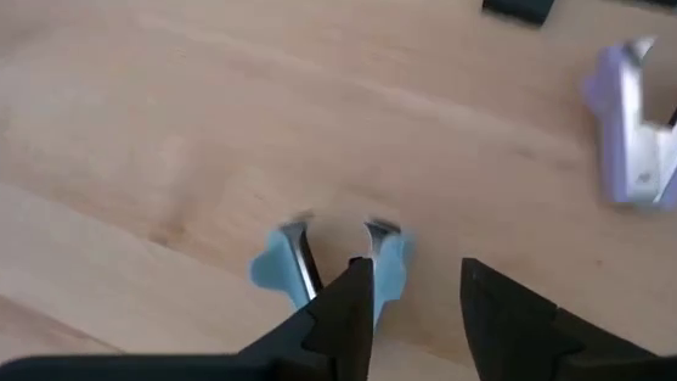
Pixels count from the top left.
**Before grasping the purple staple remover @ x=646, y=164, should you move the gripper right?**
Yep

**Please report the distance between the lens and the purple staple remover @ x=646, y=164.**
Roughly 13.2 cm from the viewpoint.

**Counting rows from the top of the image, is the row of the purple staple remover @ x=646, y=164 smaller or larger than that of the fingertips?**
The row number is smaller for the purple staple remover @ x=646, y=164.

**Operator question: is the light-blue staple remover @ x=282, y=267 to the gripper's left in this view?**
Yep

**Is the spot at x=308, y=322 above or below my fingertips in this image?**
In the image, the spot at x=308, y=322 is below the fingertips.

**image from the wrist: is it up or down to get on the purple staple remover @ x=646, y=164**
Move up in the image.

